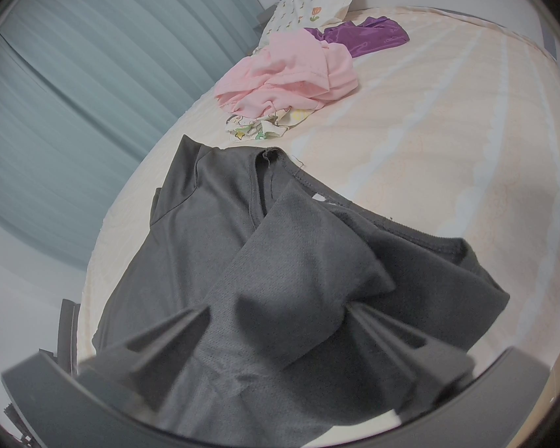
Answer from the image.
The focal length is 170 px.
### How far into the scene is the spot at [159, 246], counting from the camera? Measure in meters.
0.215 m.

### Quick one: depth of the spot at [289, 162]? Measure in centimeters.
16.1 cm.

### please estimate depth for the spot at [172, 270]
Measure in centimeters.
17.5 cm.

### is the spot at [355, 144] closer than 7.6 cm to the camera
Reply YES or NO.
NO.

